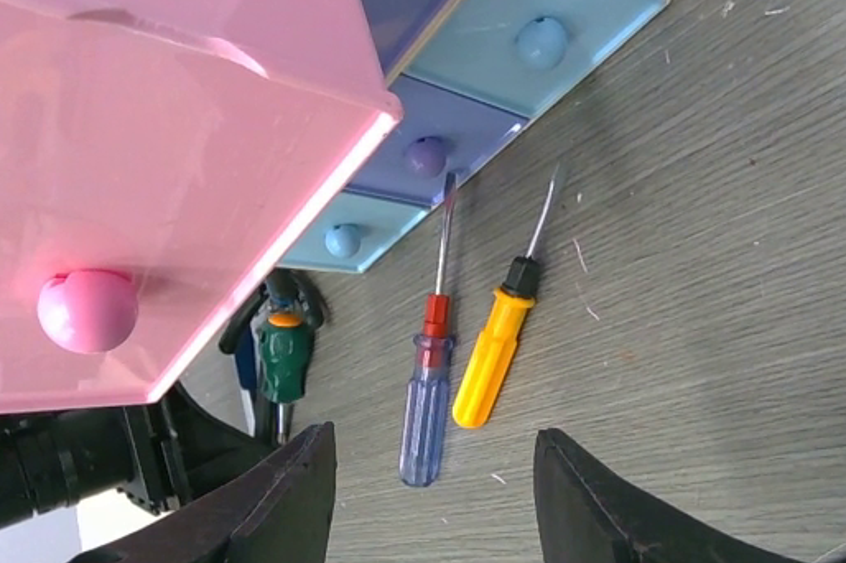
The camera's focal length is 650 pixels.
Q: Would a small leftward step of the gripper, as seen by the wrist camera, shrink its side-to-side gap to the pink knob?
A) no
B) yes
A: B
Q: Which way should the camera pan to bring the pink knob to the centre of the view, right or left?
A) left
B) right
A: A
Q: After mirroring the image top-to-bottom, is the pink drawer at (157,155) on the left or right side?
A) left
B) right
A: A
